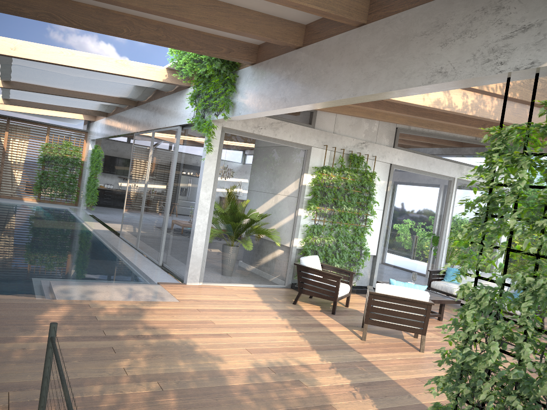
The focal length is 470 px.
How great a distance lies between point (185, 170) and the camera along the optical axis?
877 cm

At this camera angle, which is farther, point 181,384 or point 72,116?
point 72,116

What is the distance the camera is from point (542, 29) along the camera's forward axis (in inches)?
117

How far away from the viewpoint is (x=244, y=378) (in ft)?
14.0

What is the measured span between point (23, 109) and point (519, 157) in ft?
58.4

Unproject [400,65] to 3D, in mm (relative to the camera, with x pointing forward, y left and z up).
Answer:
(4013, -1079, 1179)

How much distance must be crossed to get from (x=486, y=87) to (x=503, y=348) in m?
3.55

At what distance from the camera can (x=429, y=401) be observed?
437 cm

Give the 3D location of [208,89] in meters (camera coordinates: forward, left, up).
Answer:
(7.54, 1.04, 1.84)

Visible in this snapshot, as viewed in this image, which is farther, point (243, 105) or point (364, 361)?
point (243, 105)

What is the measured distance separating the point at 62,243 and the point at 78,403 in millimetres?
7747

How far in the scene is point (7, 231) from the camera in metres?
10.8

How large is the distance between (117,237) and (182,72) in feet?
19.1

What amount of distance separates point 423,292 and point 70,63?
6.48m

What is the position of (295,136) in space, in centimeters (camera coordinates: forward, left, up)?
(849, -39, 123)

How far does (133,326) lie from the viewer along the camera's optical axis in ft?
17.2

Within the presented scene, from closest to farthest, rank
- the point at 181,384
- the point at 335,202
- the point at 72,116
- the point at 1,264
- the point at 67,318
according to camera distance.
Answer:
the point at 181,384
the point at 67,318
the point at 1,264
the point at 335,202
the point at 72,116

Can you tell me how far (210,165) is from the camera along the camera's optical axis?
25.4ft

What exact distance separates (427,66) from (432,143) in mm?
6895

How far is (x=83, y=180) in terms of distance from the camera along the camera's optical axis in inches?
748

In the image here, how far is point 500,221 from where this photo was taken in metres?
3.13

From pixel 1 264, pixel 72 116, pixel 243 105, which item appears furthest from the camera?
pixel 72 116

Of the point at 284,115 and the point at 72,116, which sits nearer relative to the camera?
the point at 284,115
